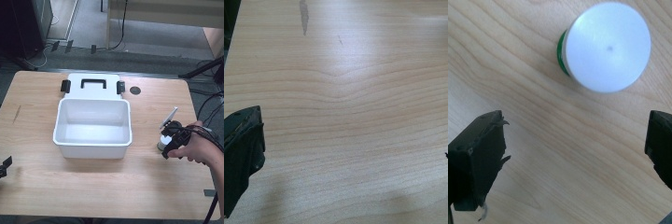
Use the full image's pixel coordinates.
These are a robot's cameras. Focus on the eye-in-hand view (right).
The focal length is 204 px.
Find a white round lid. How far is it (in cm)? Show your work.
Location: (607, 46)
Edge pixels: (574, 21), (642, 73)
Size in pixels = sqrt((642 - 574)^2 + (73 - 21)^2) = 86 px
Real size ≈ 4.0 cm
Depth = focal length * real size / size in pixels = 204 * 4.0 / 86 = 9.5 cm
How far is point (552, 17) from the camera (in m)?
0.135
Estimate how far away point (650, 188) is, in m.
0.178
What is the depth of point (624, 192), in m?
0.177
